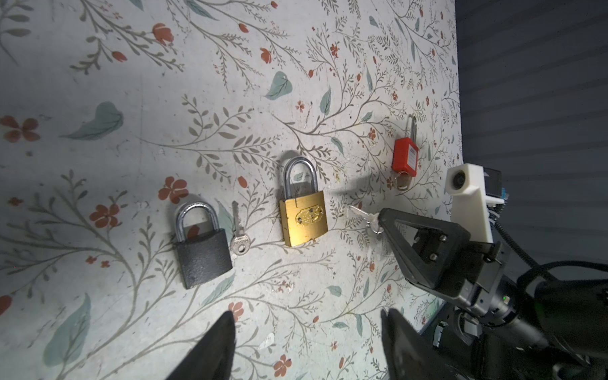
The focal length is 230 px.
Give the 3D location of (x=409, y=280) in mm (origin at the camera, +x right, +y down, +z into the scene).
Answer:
(116, 93, 243)

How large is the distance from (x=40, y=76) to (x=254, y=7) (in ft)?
0.484

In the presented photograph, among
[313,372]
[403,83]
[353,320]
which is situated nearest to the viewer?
[313,372]

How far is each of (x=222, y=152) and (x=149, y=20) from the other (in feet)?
0.278

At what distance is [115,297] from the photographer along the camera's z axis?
0.425 feet

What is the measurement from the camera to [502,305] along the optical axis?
0.211 metres

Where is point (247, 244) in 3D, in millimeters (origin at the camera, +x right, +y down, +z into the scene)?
(-45, 41, 183)

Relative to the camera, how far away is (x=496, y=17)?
1.782 feet

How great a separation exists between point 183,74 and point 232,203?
0.291ft

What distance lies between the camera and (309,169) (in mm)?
217

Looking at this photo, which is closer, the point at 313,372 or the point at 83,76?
the point at 83,76

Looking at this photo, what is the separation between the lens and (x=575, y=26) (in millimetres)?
453

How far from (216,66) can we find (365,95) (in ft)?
0.633

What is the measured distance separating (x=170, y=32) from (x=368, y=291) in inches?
12.19

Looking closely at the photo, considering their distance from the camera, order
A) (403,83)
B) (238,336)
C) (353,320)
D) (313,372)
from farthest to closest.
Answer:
(403,83), (353,320), (313,372), (238,336)

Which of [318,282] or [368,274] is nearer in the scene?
[318,282]

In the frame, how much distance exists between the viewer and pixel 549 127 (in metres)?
0.491

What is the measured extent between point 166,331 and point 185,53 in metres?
0.172

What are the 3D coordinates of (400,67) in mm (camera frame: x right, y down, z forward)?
(155, -182, 359)

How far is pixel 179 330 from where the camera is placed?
5.91 inches

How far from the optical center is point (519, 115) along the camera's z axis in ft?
1.725

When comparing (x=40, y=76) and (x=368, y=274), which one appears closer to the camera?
(x=40, y=76)

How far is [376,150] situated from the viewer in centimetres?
30.8
